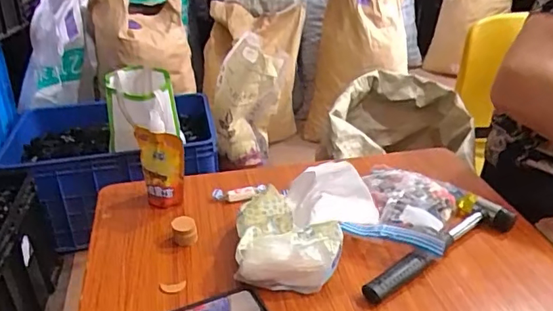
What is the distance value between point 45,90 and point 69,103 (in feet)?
0.355

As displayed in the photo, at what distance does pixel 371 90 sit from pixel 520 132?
0.325m

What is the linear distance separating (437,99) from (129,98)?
0.813 m

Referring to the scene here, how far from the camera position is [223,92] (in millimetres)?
2012

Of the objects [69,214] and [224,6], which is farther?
[224,6]

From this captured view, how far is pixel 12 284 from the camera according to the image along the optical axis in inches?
45.18

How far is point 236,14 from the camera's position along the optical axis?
2386 millimetres

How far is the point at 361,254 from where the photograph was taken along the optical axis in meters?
0.562

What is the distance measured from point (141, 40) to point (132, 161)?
0.602 m

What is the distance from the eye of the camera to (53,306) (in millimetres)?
1353

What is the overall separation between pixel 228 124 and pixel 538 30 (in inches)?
53.65

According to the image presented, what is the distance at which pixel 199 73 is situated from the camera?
101.36 inches

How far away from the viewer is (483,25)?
1.077 metres

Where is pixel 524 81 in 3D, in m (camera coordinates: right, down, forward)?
(0.288, -0.086, 0.594)

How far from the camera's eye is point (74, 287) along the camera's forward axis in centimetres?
146.6

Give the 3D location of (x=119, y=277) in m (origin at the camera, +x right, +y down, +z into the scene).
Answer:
(-0.162, 0.126, 0.527)

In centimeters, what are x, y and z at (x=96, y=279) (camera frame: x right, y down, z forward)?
(-18.7, 12.9, 53.0)

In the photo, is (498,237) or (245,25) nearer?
(498,237)

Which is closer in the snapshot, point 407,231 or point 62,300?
point 407,231

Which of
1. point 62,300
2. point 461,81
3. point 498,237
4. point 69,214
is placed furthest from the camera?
point 69,214

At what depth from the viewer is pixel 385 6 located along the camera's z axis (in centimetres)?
197.7

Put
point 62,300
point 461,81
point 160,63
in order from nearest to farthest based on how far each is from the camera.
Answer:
point 461,81 → point 62,300 → point 160,63

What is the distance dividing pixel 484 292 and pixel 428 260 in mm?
61
